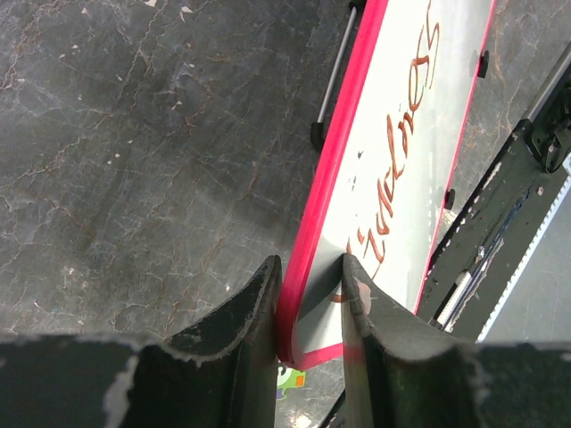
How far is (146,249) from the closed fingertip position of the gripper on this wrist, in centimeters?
18.8

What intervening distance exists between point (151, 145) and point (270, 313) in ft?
0.746

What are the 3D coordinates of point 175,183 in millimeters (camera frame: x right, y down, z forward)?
(-84, -24, 305)

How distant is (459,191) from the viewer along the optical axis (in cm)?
42.4

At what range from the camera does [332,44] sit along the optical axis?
354mm

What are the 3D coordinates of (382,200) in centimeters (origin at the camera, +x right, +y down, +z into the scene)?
(4.5, -0.6, 17.5)

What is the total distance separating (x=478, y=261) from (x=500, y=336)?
107mm

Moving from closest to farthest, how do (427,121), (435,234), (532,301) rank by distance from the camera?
(427,121)
(435,234)
(532,301)

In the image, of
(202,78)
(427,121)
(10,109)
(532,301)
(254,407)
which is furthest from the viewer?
(532,301)

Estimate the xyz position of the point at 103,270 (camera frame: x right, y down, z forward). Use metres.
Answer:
(-0.130, 0.041, 0.288)

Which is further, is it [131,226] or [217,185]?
[217,185]

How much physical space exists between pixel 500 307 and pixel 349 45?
0.355m

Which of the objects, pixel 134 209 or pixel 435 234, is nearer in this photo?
pixel 134 209

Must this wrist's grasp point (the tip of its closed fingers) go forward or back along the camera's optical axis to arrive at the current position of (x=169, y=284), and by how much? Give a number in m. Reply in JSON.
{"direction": "forward", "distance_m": 0.157}

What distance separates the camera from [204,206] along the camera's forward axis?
0.314 meters

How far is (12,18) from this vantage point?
26.2 centimetres

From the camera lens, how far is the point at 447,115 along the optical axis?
290 millimetres

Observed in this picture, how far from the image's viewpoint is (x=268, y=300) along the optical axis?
106mm

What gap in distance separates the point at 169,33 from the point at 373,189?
0.227 meters

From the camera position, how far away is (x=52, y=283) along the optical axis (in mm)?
276

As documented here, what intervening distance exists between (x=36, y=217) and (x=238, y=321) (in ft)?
0.796

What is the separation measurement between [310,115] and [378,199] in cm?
19.8

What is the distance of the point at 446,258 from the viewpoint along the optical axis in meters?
0.419

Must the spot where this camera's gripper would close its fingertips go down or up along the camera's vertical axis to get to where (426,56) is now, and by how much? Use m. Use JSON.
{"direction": "up", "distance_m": 0.100}

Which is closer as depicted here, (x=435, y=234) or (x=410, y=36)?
(x=410, y=36)

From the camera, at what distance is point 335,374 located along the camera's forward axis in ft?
1.207

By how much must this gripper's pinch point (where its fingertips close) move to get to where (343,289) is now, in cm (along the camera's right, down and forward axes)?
(0.8, 0.4, -3.0)
